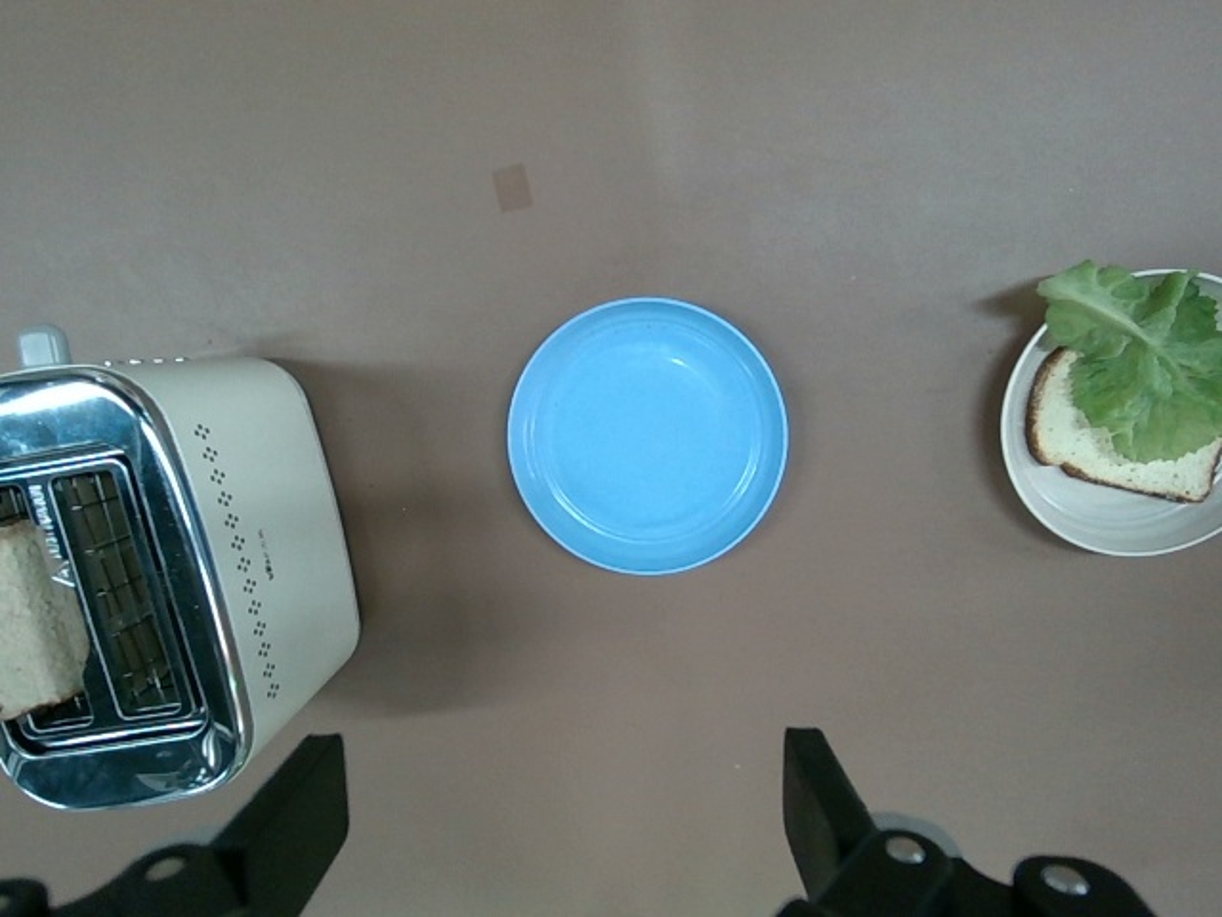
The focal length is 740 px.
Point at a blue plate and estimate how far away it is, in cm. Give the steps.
Position in the image: (646, 411)
Edge pixels: (508, 436), (787, 436)
Span in pixels = 787 - 508 = 279 px
Physical span ≈ 19.9 cm
Depth = focal length * physical span / span in pixels = 740 * 19.9 / 279 = 52.8 cm
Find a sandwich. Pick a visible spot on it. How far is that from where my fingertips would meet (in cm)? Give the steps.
Where the fingertips would meet: at (570, 746), depth ≈ 16.4 cm
Sandwich: at (1127, 392), depth ≈ 48.8 cm
Forward = object depth - fingertip depth = 48.8 - 16.4 = 32.4 cm
Right of the fingertips ≈ 35.0 cm
Down from the fingertips ≈ -11.1 cm
Distance = sqrt(forward^2 + right^2 + down^2) = sqrt(32.4^2 + 35.0^2 + (-11.1)^2) = 49.0 cm
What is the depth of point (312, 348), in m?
0.551
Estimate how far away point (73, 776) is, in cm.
41.9
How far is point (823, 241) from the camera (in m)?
0.519
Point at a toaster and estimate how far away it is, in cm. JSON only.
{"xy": [172, 478], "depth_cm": 38.7}
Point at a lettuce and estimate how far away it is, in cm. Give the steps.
Position in the image: (1142, 335)
Edge pixels: (1114, 265), (1182, 456)
Span in pixels = sqrt((1182 - 1114)^2 + (456 - 265)^2) = 203 px
Physical span ≈ 14.1 cm
Depth = focal length * physical span / span in pixels = 740 * 14.1 / 203 = 51.4 cm
